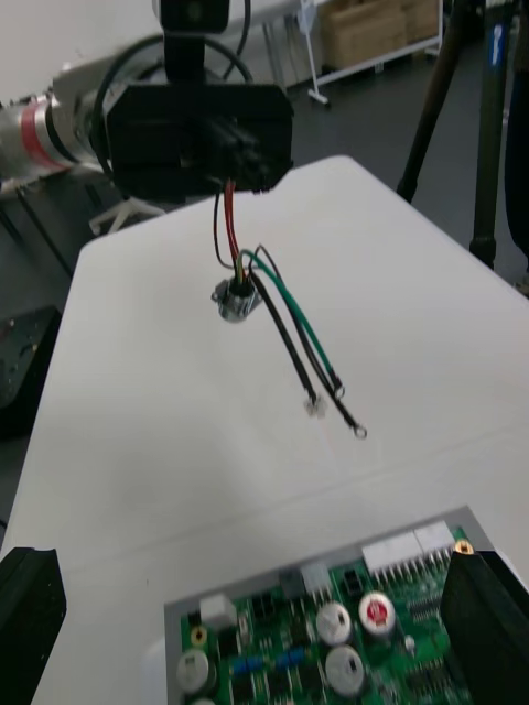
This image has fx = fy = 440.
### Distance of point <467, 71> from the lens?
364.5 centimeters.

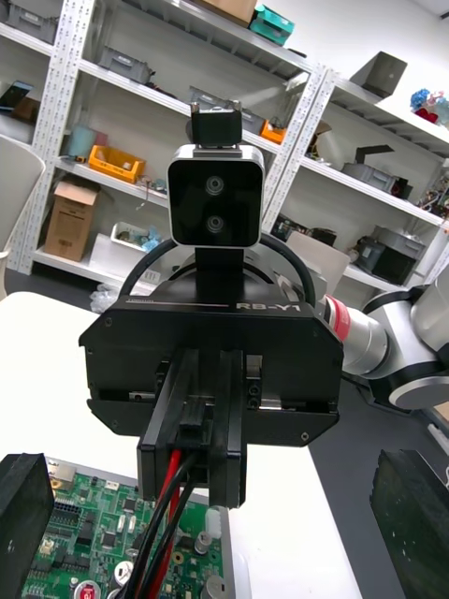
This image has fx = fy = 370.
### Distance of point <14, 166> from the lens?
123.3 centimeters.

